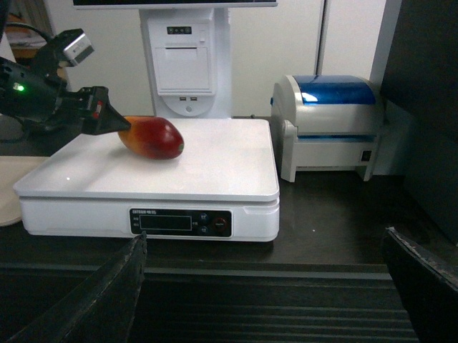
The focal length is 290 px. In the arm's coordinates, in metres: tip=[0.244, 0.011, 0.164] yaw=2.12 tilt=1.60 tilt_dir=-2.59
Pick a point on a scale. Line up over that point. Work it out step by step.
Scale: at (94, 189)
Where the gripper would land: below the image
Gap right in the image ≈ -0.193 m
Gap up in the image ≈ 0.238 m
Image right, in the arm's axes = (cos(yaw), sin(yaw)) = (cos(2.12), sin(2.12)) = (-0.522, 0.853)
Image up, in the arm's axes = (-sin(yaw), cos(yaw)) = (-0.853, -0.522)
Move = gap right × image right + gap up × image up = -0.193 × (-0.522, 0.853) + 0.238 × (-0.853, -0.522) = (-0.102, -0.289) m
Goal = tip + move = (0.244, 0.011) + (-0.102, -0.289) = (0.142, -0.278) m
Distance to move = √((-0.102)² + (-0.289)²) = 0.306 m
Lined up before the move (within 0.02 m)? 0.306 ≥ 0.02, so no
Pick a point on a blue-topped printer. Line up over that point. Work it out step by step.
Blue-topped printer: at (326, 118)
Where the gripper would land: below the image
Gap right in the image ≈ 0.137 m
Gap up in the image ≈ 0.399 m
Image right, in the arm's axes = (cos(yaw), sin(yaw)) = (cos(2.12), sin(2.12)) = (-0.522, 0.853)
Image up, in the arm's axes = (-sin(yaw), cos(yaw)) = (-0.853, -0.522)
Move = gap right × image right + gap up × image up = 0.137 × (-0.522, 0.853) + 0.399 × (-0.853, -0.522) = (-0.412, -0.091) m
Goal = tip + move = (0.244, 0.011) + (-0.412, -0.091) = (-0.168, -0.080) m
Distance to move = √((-0.412)² + (-0.091)²) = 0.422 m
Lined up before the move (within 0.02 m)? 0.422 ≥ 0.02, so no
